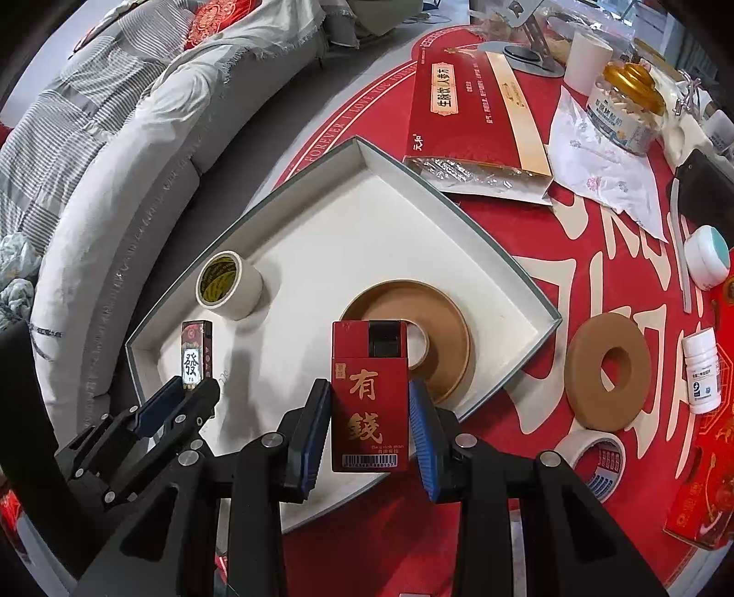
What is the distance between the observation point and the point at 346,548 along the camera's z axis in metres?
0.15

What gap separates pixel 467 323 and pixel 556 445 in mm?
108

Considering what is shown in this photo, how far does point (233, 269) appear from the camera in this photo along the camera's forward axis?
216 mm

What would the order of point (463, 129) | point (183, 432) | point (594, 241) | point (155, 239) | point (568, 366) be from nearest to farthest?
point (183, 432)
point (568, 366)
point (594, 241)
point (463, 129)
point (155, 239)

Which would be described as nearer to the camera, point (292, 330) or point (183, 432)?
point (183, 432)

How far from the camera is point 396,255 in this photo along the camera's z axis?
0.659ft

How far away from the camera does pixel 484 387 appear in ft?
0.54

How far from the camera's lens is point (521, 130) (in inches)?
7.52

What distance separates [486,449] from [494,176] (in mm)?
199

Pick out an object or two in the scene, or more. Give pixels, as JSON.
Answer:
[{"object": "white paper napkin", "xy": [605, 183]}, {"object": "red patterned cushion", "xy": [215, 11]}, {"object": "gold-lidded jar", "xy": [626, 104]}]

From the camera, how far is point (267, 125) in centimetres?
92.4

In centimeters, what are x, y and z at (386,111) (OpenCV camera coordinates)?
(1.8, -22.4, 25.4)

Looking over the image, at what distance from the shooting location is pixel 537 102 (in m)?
0.23

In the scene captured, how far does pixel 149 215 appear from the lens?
558mm

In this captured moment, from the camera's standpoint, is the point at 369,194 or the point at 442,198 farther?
the point at 369,194

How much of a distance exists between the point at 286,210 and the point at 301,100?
1.14 m

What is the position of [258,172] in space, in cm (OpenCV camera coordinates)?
(-39.0, -49.7, 84.7)

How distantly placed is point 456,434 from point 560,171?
0.831 ft
